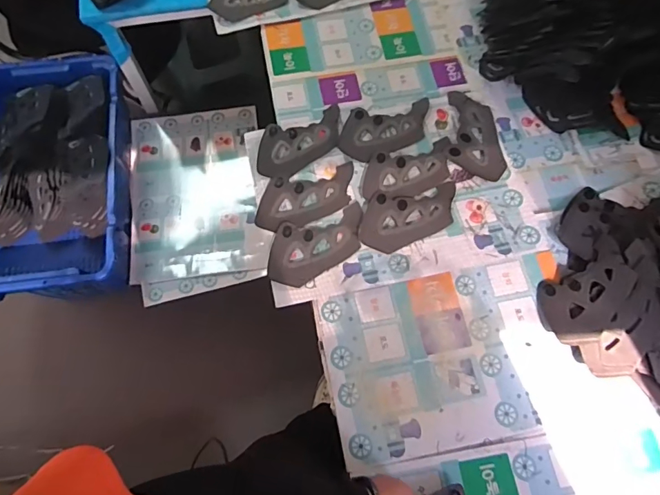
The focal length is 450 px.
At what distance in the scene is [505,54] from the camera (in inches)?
38.32

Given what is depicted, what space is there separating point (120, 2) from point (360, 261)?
874 mm

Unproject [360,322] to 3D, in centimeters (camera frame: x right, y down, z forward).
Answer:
(5.7, 13.9, 84.0)

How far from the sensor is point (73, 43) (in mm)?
1528

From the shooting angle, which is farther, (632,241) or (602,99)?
(602,99)

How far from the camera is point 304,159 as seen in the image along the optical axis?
94.7 cm

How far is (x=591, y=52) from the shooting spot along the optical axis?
973 mm

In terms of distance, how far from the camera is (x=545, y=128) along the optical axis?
1.007 m

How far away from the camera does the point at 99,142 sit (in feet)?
3.896

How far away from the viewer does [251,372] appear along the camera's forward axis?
76.95 inches

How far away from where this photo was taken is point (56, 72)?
128.0 cm

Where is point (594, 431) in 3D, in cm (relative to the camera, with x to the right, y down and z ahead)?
(48.2, 33.7, 83.8)

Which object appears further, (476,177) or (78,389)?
(78,389)

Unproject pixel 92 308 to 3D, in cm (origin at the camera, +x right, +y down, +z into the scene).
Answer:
(-97.3, 25.1, 180.0)

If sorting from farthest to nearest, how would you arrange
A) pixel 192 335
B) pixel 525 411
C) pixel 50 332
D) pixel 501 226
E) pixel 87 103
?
pixel 192 335
pixel 50 332
pixel 87 103
pixel 501 226
pixel 525 411

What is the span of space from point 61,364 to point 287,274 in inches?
55.87

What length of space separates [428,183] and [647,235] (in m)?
0.418

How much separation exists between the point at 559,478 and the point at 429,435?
23.3 centimetres

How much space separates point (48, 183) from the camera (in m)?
1.219

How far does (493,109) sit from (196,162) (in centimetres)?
86.6

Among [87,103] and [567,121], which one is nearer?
[567,121]

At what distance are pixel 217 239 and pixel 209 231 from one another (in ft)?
0.134

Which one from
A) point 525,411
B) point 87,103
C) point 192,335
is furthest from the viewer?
point 192,335
